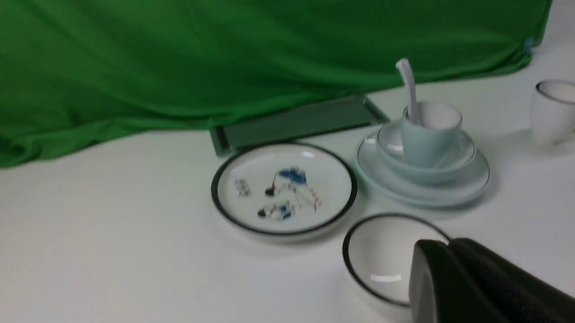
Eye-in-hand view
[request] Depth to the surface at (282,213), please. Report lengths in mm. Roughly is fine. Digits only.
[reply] 510
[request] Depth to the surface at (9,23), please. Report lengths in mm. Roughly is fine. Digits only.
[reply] 551
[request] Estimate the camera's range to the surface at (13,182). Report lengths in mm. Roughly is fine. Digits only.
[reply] 596
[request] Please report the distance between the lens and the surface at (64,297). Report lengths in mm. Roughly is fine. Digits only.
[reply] 431
